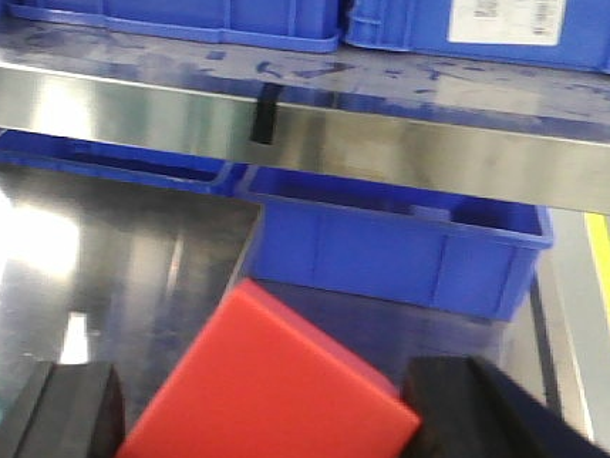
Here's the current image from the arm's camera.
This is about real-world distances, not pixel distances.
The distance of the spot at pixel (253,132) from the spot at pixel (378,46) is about 8.2 inches.
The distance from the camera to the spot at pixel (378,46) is 27.4 inches.
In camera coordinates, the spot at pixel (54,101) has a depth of 22.4 inches.
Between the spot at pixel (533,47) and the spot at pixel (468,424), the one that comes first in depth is the spot at pixel (468,424).
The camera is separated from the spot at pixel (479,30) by 26.7 inches.
